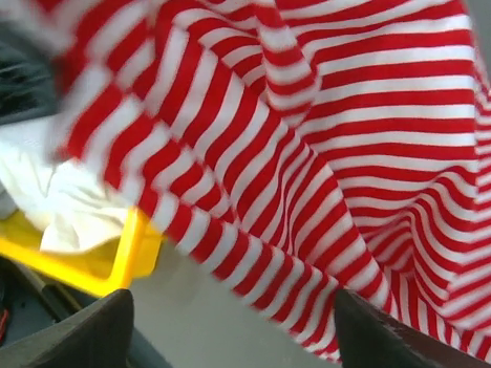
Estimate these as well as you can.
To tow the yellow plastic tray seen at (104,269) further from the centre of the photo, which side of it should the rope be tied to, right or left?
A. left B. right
A.

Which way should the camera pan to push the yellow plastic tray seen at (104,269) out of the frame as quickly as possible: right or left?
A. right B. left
A.

